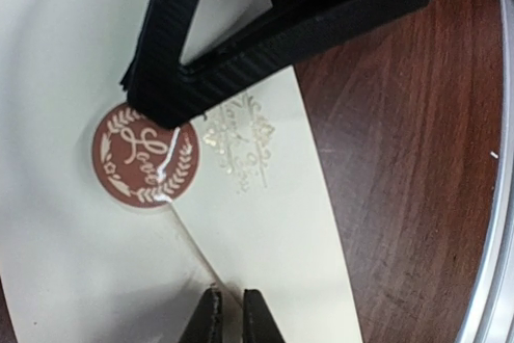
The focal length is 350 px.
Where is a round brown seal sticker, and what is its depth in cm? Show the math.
Pixel: (144, 163)
Edges: (93, 143), (194, 175)
Size in the image = sqrt((194 - 93)^2 + (175 - 143)^2) = 106 px
Physical size: about 3.2 cm
Depth = focal length * physical size / size in the image = 350 * 3.2 / 106 = 10.6 cm
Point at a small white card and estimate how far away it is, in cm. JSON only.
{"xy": [106, 268], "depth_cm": 9.3}
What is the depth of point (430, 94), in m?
0.140
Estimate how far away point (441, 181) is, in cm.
12.8
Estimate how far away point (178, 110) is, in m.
0.088
